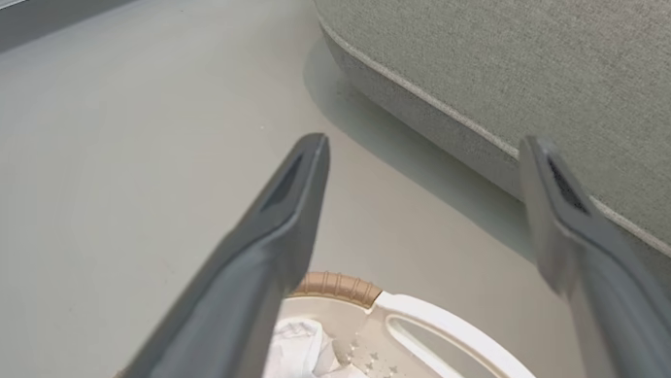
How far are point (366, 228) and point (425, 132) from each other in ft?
0.33

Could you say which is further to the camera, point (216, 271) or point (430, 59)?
point (430, 59)

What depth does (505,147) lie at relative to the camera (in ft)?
1.14

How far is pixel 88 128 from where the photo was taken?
1.497 feet

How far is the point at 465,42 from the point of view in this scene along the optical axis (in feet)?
1.01

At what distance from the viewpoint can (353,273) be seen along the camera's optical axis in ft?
1.33

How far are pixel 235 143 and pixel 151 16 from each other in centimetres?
21.0

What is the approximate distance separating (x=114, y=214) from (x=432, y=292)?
0.27 m

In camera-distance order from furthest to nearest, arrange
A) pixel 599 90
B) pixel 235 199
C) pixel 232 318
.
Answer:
pixel 235 199 > pixel 599 90 > pixel 232 318

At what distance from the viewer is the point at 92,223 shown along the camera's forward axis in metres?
0.41

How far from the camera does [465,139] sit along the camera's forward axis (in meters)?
0.37

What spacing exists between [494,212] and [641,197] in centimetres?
16.6

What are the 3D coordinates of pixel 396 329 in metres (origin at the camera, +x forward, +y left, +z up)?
(0.243, -0.032, -0.070)

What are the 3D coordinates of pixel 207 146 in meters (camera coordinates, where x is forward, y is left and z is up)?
(0.460, 0.117, 0.041)

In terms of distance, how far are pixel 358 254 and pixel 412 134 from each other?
14.9 cm

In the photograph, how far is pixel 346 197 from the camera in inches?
17.50

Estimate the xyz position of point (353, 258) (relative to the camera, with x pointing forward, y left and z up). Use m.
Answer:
(0.413, -0.018, -0.058)

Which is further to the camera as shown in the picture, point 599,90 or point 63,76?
point 63,76

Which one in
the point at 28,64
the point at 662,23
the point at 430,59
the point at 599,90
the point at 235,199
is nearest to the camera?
the point at 662,23

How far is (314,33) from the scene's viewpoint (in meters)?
0.57

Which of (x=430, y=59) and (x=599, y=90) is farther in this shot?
(x=430, y=59)

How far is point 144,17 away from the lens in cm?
54.7

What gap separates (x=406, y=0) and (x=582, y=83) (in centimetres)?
13.5
